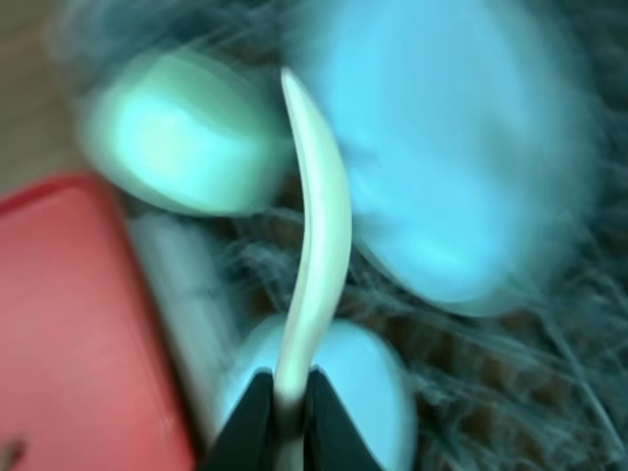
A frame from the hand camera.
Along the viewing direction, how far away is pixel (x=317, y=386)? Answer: about 81 mm
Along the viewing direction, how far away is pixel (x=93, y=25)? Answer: about 283 mm
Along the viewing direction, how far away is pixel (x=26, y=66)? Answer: about 389 mm
